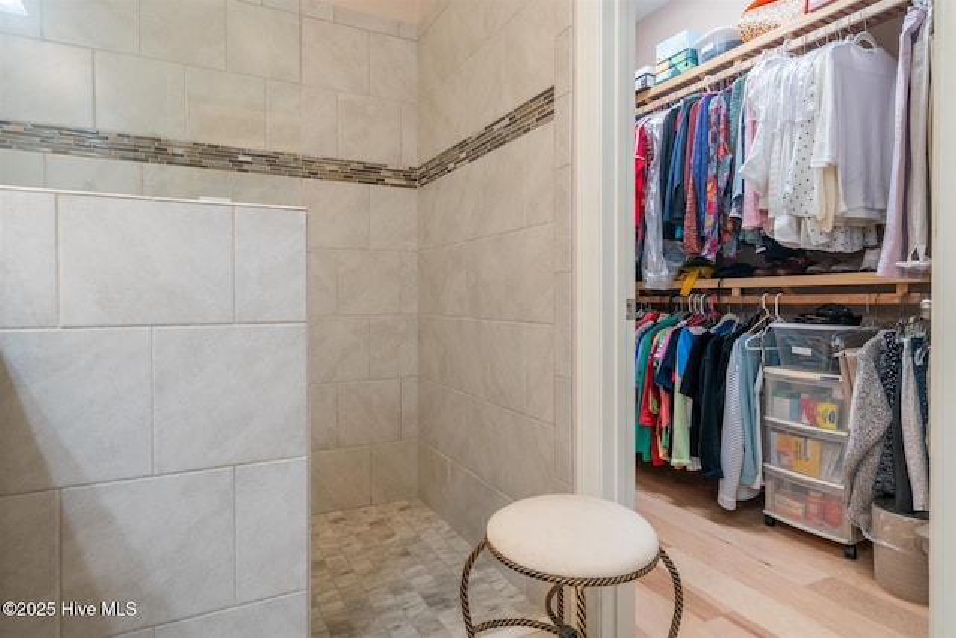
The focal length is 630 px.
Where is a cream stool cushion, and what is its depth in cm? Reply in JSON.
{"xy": [572, 537], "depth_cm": 140.9}
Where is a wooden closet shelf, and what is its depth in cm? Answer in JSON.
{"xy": [802, 290], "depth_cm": 286.7}
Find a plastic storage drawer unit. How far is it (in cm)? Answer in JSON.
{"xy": [816, 344], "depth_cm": 262.3}
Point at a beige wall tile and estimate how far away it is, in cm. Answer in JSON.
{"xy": [144, 262], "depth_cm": 135.0}
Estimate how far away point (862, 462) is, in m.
2.333
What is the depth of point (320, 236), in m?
2.666
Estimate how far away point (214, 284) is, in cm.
139.5
